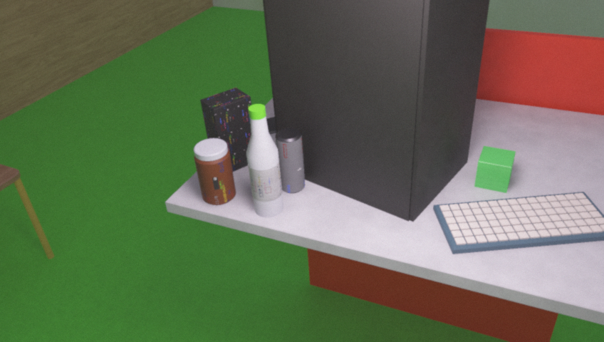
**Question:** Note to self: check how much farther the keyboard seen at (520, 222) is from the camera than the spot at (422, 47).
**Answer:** 15.3 cm

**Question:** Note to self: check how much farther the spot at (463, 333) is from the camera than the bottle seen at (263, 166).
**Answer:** 92.1 cm

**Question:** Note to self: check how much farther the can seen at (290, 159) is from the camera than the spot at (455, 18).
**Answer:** 19.1 cm

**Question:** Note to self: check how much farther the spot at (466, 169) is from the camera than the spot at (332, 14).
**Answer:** 25.4 cm

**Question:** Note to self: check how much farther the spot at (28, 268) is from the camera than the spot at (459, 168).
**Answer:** 118.6 cm

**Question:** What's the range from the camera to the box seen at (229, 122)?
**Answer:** 114.2 cm

